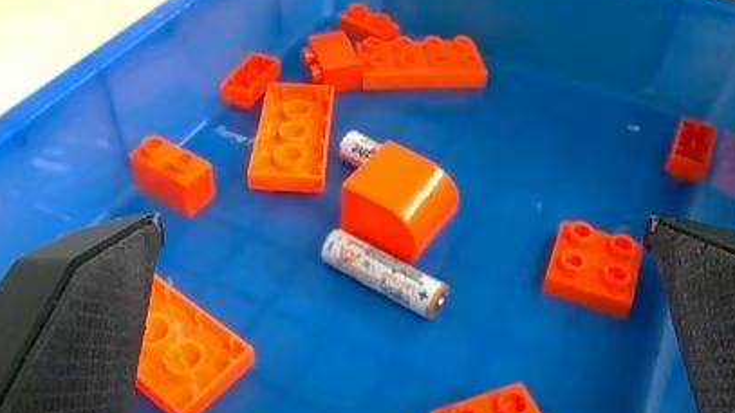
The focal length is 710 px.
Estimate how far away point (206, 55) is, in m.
0.295
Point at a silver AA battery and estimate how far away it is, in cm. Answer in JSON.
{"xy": [383, 273], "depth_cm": 23.7}
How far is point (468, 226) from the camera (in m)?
0.268
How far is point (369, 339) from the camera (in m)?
0.231
